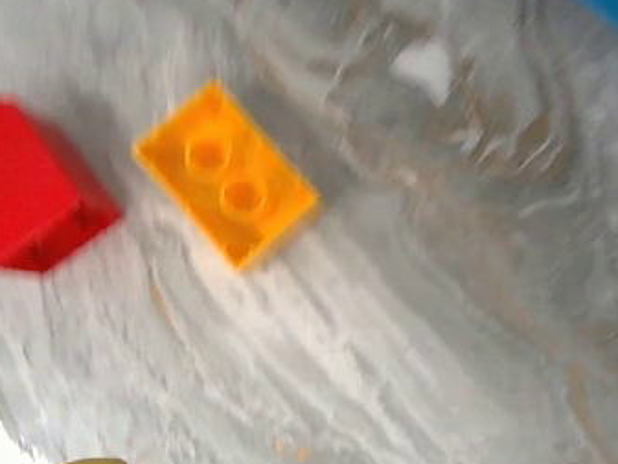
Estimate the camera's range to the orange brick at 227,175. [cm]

Maybe 21.2 centimetres.

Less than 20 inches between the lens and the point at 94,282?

yes

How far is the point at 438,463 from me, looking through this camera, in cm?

Roughly 21.5 centimetres.

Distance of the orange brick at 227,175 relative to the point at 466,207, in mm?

~74 millimetres

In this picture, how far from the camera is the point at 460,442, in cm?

Around 21.5 centimetres.

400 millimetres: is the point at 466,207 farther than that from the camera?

no

